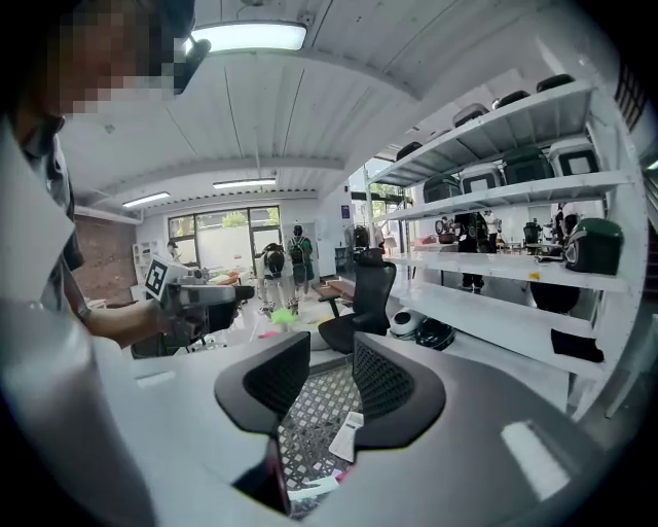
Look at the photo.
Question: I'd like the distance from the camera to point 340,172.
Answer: approximately 319.1 centimetres

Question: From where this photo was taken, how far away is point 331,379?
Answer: approximately 58.7 centimetres

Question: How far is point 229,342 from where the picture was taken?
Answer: approximately 185.9 centimetres

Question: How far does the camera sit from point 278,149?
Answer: approximately 225.8 centimetres

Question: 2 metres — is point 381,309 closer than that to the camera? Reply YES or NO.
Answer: YES

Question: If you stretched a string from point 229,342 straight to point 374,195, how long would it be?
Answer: approximately 663.1 centimetres

